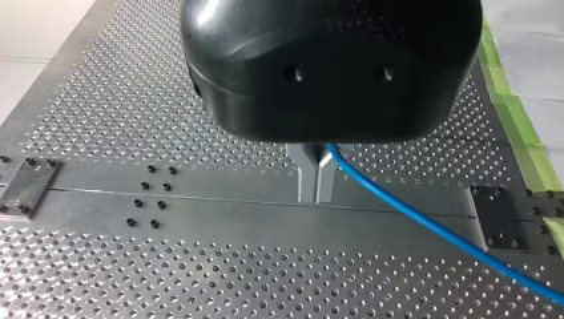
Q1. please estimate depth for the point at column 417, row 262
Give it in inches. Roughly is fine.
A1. 19 inches

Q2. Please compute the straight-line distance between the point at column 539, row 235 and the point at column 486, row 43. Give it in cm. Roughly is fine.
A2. 45 centimeters

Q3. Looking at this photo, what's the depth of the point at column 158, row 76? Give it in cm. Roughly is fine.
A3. 72 centimeters

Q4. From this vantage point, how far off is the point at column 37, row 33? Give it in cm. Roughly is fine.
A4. 80 centimeters

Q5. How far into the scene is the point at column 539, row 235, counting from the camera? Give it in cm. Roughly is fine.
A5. 52 centimeters

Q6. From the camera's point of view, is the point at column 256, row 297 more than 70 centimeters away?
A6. no

